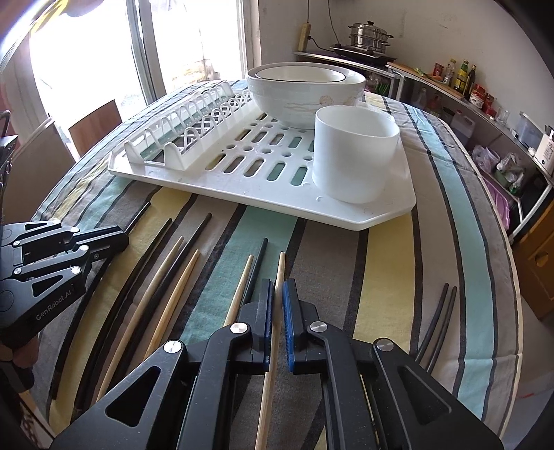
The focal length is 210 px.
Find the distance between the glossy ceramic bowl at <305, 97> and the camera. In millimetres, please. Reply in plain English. The distance between the lens and the glossy ceramic bowl at <305, 97> is 187mm.
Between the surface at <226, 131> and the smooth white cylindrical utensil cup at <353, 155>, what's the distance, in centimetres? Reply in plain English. Between the surface at <226, 131> and the smooth white cylindrical utensil cup at <353, 155>, the distance is 18.7cm.
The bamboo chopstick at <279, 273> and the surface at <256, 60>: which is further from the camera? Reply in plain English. Comparing the bamboo chopstick at <279, 273> with the surface at <256, 60>, the object at greater depth is the surface at <256, 60>.
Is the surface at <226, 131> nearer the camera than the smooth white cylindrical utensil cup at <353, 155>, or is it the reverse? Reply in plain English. In this photo, of the surface at <226, 131> and the smooth white cylindrical utensil cup at <353, 155>, the one closer to the camera is the smooth white cylindrical utensil cup at <353, 155>.
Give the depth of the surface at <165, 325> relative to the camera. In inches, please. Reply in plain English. The depth of the surface at <165, 325> is 4.7in.
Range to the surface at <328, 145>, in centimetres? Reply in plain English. The surface at <328, 145> sits 13.9cm from the camera.
